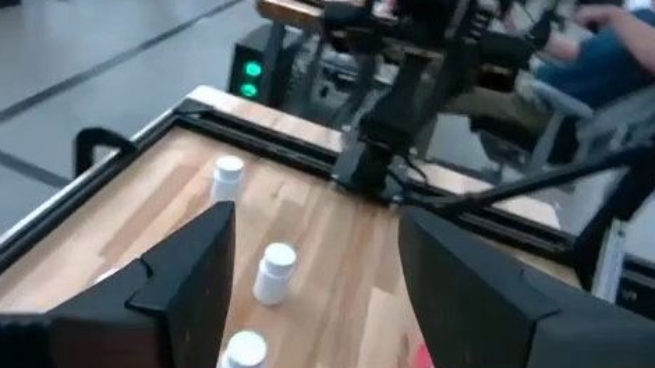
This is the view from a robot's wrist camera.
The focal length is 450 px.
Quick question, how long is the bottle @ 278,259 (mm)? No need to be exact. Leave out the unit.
78
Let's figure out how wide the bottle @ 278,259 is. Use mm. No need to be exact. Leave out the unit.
39
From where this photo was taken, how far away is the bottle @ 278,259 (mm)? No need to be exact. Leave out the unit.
519
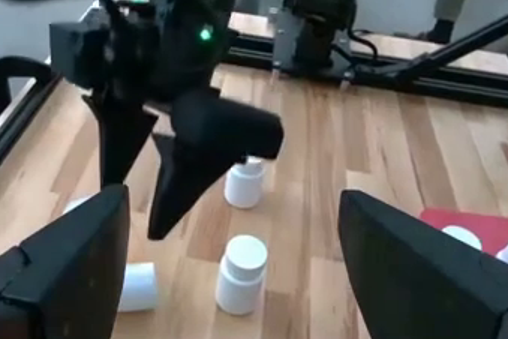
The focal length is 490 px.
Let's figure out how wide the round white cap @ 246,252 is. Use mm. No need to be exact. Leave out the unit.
36
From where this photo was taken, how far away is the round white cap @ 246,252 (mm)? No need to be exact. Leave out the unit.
415
